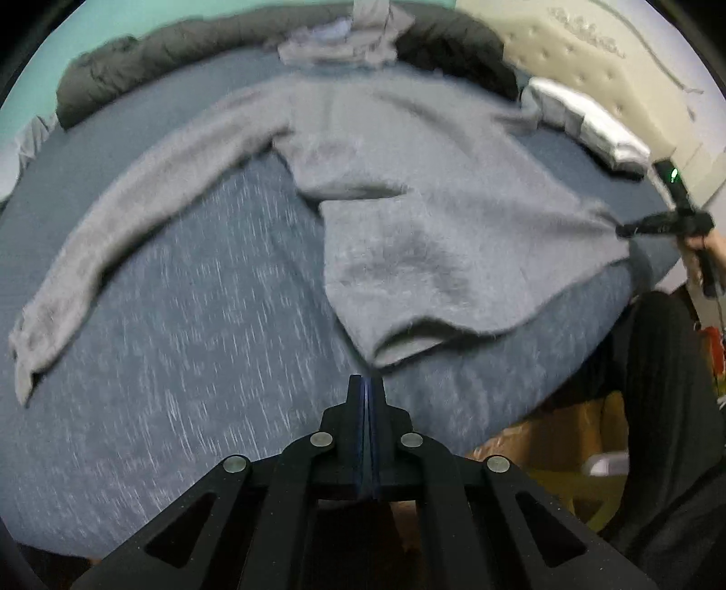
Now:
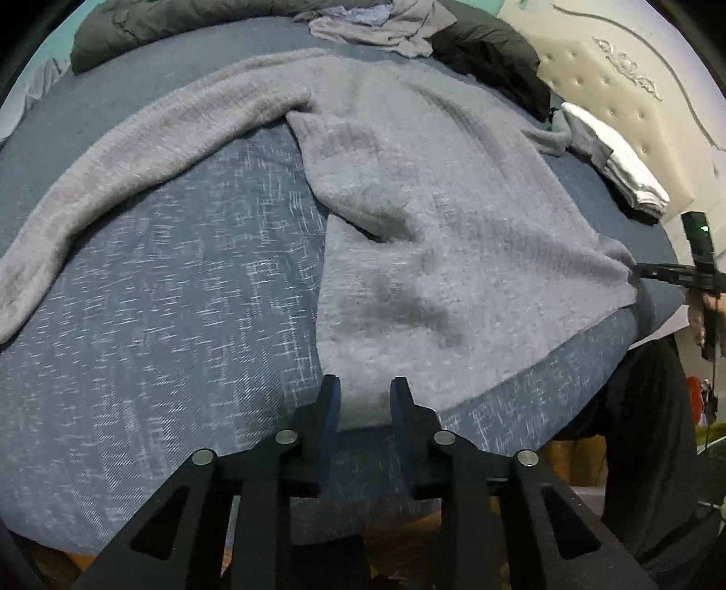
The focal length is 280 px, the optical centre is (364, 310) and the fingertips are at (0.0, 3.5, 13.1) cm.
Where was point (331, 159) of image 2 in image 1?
[316, 168]
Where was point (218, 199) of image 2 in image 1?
[226, 224]
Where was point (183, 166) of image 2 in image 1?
[191, 201]
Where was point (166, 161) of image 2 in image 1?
[175, 198]
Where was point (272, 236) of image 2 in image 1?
[275, 249]
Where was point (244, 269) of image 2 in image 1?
[257, 278]
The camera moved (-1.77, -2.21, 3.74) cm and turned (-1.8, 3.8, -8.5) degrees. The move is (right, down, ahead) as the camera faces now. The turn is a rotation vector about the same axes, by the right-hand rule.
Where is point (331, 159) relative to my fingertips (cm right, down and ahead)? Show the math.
In image 1: (316, 168)
Lens distortion: too large to triangulate
Estimated depth ≈ 23.0 cm
Right of the camera ≈ -3.1 cm
Down from the camera ≈ -13.8 cm
Offset = (right, down, depth) − fingertips = (-3.1, -13.8, 23.0) − (0.0, 3.5, 13.1) = (-3.1, -17.3, 9.9) cm
Between the fingers? no
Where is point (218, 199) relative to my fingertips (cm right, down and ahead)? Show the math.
In image 1: (226, 224)
Lens distortion: too large to triangulate
Estimated depth ≈ 20.3 cm
Right of the camera ≈ -12.5 cm
Down from the camera ≈ -9.5 cm
Offset = (right, down, depth) − fingertips = (-12.5, -9.5, 20.3) − (0.0, 3.5, 13.1) = (-12.5, -13.0, 7.2) cm
Between the fingers? no
